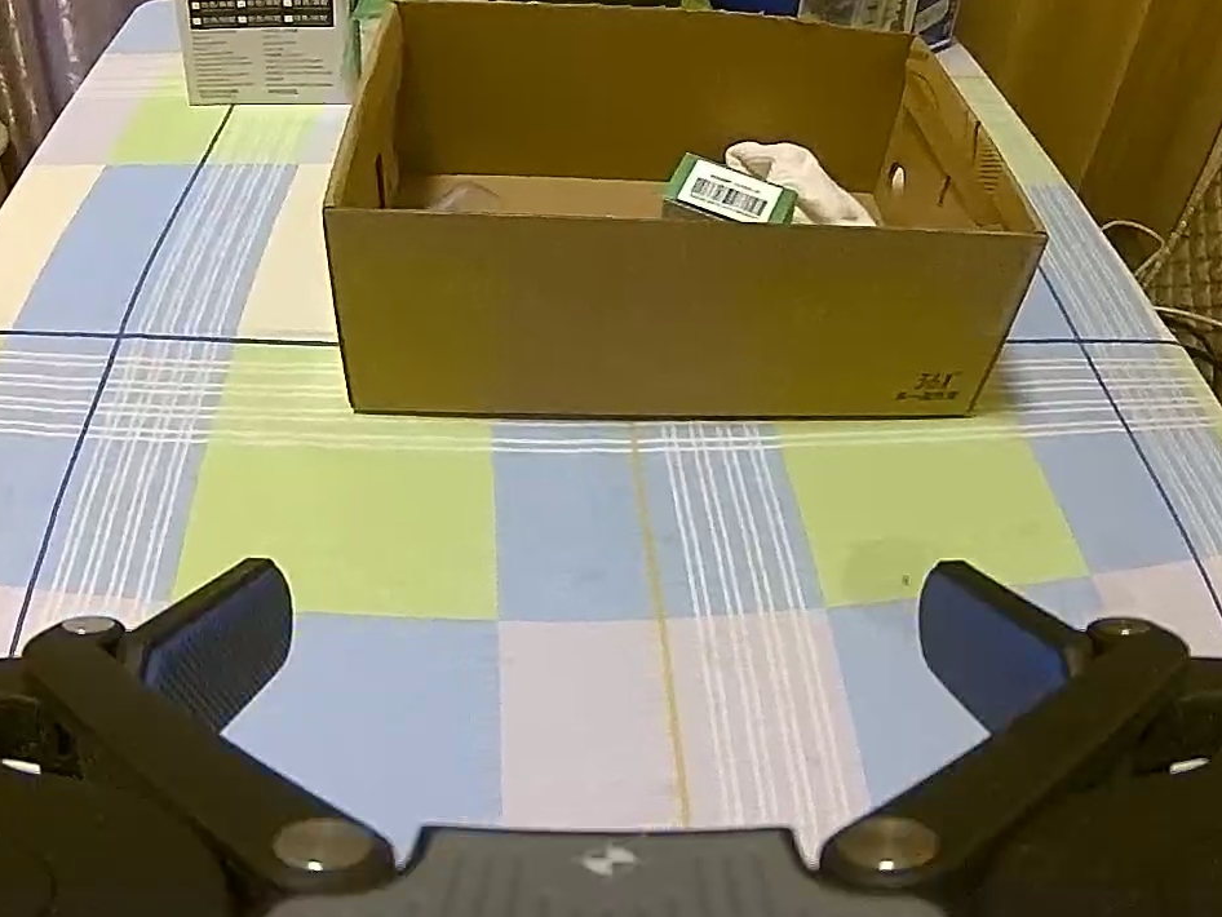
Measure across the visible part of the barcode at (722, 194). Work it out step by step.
True size ≈ 3.7 cm
Endpoints: (689, 186), (768, 207)
Size in pixels = √((768 − 689)² + (207 − 186)²) = 82 px
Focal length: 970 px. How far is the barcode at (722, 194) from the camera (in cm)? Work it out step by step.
Distance from the camera = focal length × true size / size in pixels = 970 × 3.7 / 82 = 43.8 cm
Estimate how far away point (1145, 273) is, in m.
1.087
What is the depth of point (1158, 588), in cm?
43.3
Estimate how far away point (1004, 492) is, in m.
0.479
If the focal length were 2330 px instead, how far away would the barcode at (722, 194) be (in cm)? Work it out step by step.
Distance from the camera = focal length × true size / size in pixels = 2330 × 3.7 / 82 = 105.1 cm
